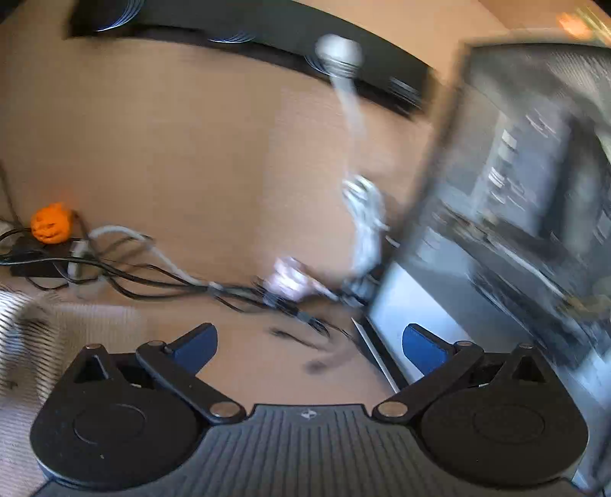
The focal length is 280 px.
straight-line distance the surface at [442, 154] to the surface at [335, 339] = 25.9 cm
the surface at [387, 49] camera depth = 26.9 cm
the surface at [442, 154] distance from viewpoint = 28.0 cm
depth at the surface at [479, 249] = 27.3 cm
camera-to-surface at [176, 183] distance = 30.0 cm
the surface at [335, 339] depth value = 35.1 cm
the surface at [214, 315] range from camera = 31.5 cm
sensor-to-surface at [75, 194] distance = 25.7 cm
